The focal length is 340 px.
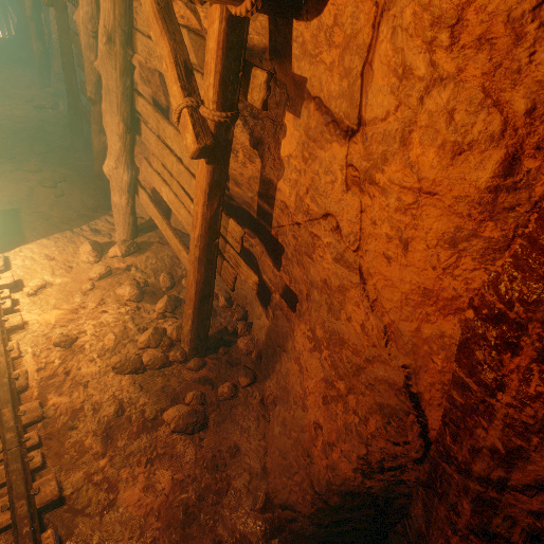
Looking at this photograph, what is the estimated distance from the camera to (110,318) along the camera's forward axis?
4507 mm

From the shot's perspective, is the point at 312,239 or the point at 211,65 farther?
the point at 312,239

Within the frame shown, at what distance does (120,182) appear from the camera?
508 cm

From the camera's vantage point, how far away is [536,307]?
4.63ft

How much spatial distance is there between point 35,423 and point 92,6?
5050 millimetres

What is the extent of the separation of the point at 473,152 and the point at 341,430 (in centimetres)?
226

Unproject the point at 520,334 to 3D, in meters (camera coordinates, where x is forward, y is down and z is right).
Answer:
(1.49, 0.29, 1.14)

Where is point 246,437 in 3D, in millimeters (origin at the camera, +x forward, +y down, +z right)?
(3722, 1733, -257)

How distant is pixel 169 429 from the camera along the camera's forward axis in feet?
12.1

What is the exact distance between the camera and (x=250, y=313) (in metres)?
5.01

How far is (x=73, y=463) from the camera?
3373 mm

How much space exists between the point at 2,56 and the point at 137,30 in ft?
39.5

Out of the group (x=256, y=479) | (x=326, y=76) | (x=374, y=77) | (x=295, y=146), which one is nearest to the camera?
(x=374, y=77)

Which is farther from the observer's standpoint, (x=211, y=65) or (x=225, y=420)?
(x=225, y=420)

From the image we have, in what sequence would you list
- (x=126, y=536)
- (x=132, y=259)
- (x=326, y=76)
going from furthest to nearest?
(x=132, y=259) → (x=126, y=536) → (x=326, y=76)

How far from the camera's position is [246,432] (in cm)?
376

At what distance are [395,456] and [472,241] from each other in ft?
5.35

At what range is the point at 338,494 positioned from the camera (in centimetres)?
279

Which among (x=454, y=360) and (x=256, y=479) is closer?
(x=454, y=360)

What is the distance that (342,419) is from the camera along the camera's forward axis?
2784 mm

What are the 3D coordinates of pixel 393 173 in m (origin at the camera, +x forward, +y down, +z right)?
(1.86, -0.57, 0.70)

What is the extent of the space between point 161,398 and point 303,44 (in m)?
3.62

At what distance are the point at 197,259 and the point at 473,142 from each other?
2520mm
